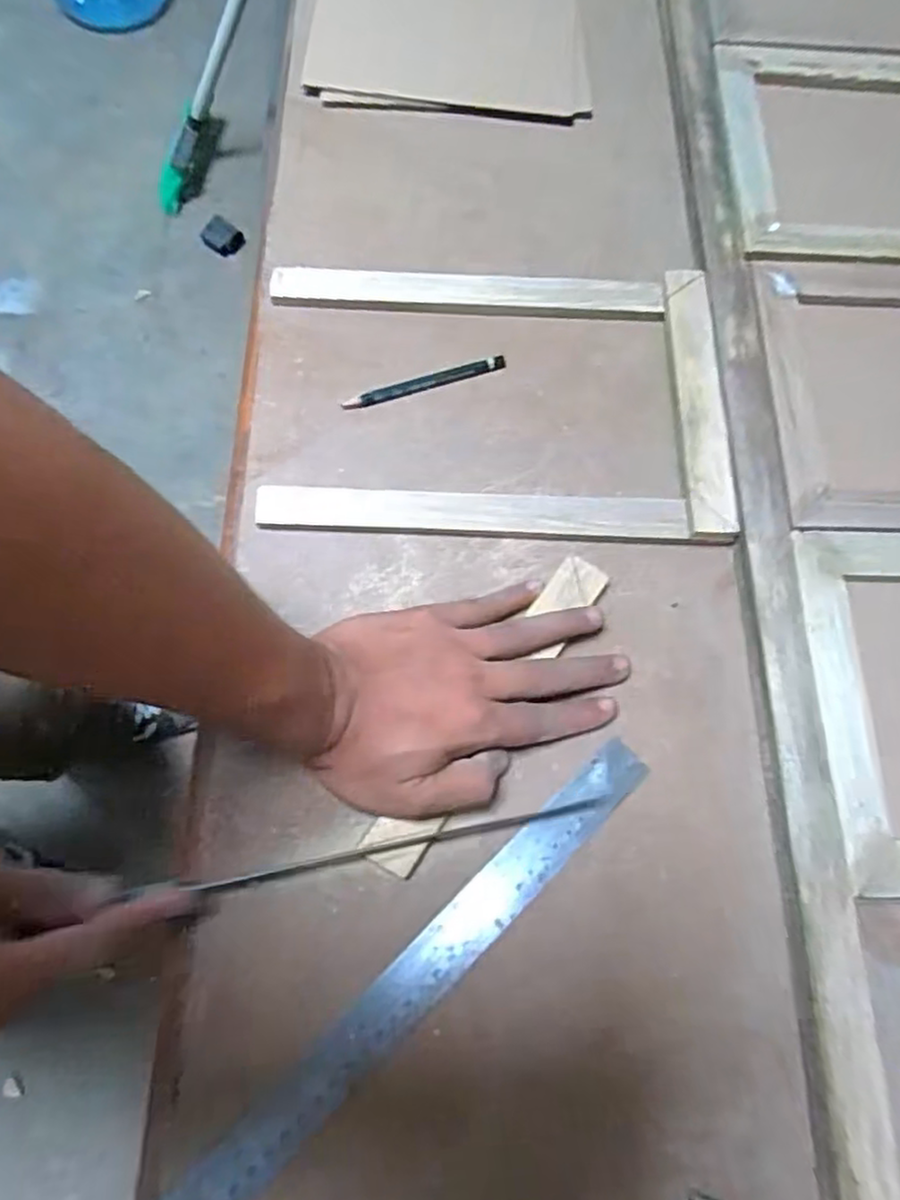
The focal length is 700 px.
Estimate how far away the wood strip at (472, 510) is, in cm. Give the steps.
Edge pixels: (254, 505), (688, 521)
Real size across the view ~ 26.7 cm
Apparent size = sqrt((688 - 254)**2 + (521 - 505)**2) = 434 px
Distance = focal length * real size / apparent size = 700 * 26.7 / 434 = 43.1 cm
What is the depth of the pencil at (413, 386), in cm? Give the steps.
Edge pixels: (342, 407), (505, 360)
Real size across the view ~ 11.3 cm
Apparent size = sqrt((505 - 342)**2 + (407 - 360)**2) = 170 px
Distance = focal length * real size / apparent size = 700 * 11.3 / 170 = 46.5 cm
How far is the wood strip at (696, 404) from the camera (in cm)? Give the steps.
Edge pixels: (682, 270), (716, 540)
Real size across the view ~ 17.9 cm
Apparent size = sqrt((716 - 682)**2 + (540 - 270)**2) = 272 px
Distance = focal length * real size / apparent size = 700 * 17.9 / 272 = 46.1 cm
